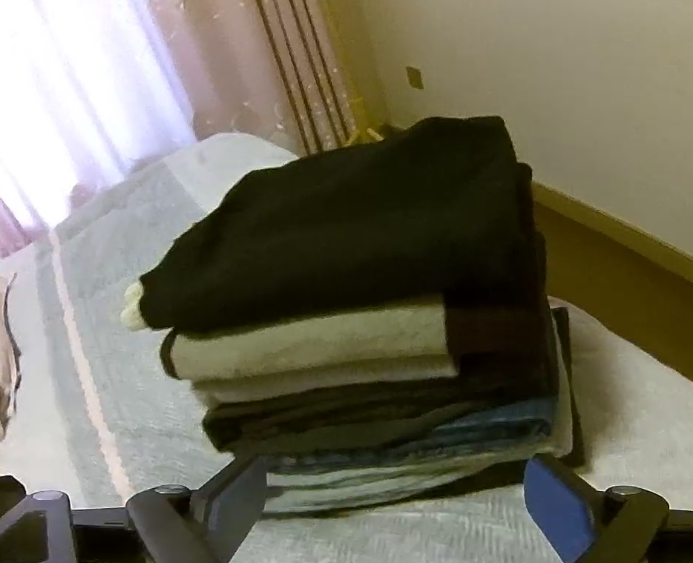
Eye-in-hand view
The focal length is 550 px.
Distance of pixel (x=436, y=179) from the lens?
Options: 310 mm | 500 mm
500 mm
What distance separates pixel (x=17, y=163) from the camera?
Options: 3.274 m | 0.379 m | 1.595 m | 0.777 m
1.595 m
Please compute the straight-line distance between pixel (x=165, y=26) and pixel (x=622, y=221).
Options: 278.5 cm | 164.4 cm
164.4 cm
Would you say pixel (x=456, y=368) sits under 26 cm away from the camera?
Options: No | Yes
No
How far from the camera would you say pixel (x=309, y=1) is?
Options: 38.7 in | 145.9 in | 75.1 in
75.1 in
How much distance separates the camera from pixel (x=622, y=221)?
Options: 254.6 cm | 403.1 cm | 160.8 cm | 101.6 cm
160.8 cm
